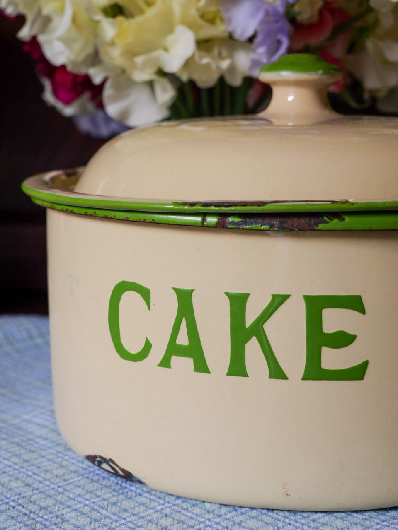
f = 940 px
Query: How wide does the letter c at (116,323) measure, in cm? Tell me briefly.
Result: The width of the letter c at (116,323) is 2.6 centimetres.
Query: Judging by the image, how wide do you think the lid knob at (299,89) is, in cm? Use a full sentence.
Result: The real-world width of the lid knob at (299,89) is close to 5.1 centimetres.
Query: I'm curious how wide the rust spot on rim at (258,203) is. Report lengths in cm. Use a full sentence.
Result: The real width of the rust spot on rim at (258,203) is roughly 0.4 centimetres.
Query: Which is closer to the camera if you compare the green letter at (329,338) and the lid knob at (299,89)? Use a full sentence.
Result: Between the green letter at (329,338) and the lid knob at (299,89), the lens is nearest to the green letter.
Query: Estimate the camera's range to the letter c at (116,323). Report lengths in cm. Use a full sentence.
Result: In camera coordinates, the letter c at (116,323) has a depth of 56.2 centimetres.
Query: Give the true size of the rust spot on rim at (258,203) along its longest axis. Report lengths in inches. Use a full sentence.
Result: Taking its longest dimension, the rust spot on rim at (258,203) measures about 3.6 inches.
